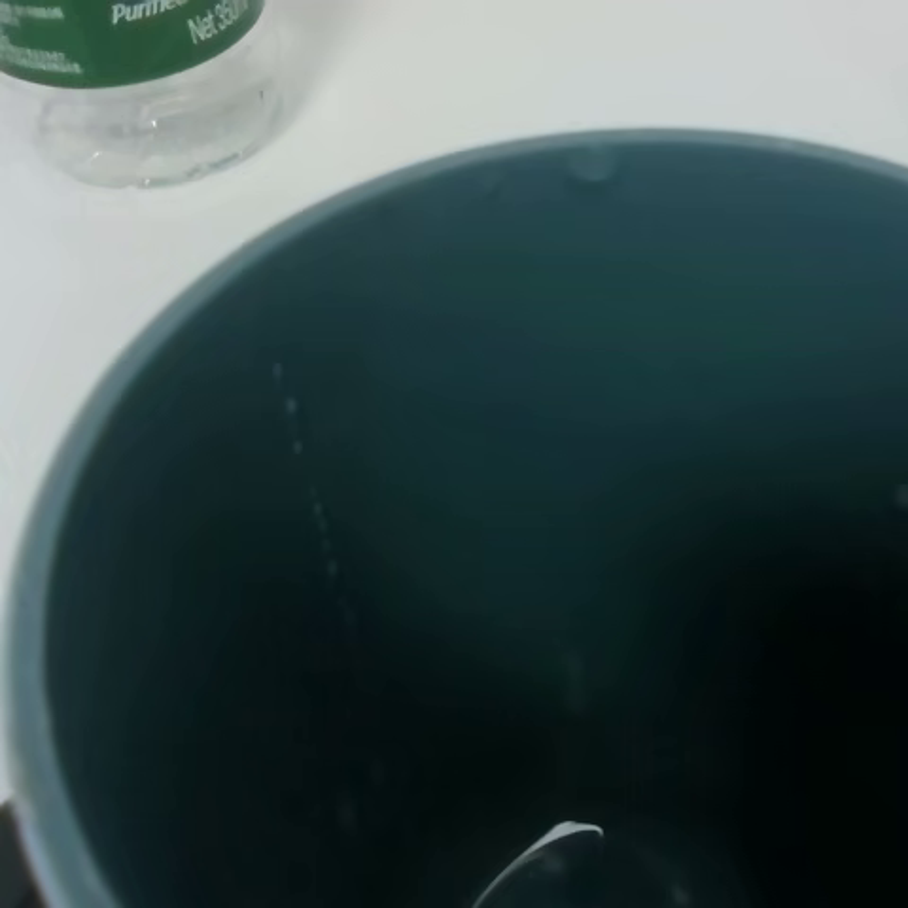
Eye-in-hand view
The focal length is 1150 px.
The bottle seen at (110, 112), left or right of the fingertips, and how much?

That's 99mm to the left.

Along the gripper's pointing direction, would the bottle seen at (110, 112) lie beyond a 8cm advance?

Yes.

